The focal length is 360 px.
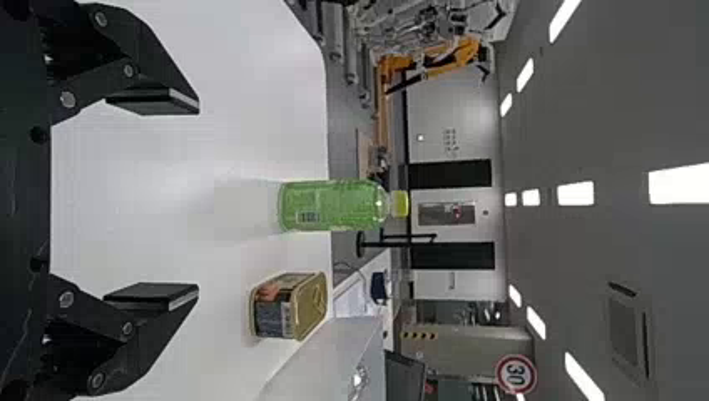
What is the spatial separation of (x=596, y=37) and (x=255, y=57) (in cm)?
494.9

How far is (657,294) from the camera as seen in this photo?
299.6cm

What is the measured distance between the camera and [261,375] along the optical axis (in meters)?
0.379

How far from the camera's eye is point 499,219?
30.489 feet

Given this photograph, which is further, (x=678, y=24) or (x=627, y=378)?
(x=627, y=378)

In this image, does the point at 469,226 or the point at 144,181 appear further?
the point at 469,226

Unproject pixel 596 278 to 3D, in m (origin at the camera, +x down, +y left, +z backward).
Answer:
(0.919, -2.798, -4.163)

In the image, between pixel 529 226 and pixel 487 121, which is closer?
pixel 529 226

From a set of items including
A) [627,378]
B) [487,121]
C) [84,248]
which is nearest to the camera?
[84,248]

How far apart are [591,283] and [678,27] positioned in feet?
9.258

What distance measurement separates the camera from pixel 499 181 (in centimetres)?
923.2

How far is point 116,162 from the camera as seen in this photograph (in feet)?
0.705

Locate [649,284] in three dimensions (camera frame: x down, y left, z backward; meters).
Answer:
(0.747, -2.564, -3.117)

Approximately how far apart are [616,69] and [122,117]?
15.163 ft

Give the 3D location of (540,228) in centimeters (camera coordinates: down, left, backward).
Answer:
(50.2, -323.0, -625.8)

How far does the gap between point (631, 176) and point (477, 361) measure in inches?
212.09

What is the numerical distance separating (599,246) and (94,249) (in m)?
4.858

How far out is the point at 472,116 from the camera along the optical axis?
30.250 feet

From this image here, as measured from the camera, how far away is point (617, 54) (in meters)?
3.609

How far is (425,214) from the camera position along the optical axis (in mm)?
9752

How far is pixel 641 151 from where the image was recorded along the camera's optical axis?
323.0 centimetres

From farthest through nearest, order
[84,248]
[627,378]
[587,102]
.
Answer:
[587,102] → [627,378] → [84,248]

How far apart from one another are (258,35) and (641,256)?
3.987 m
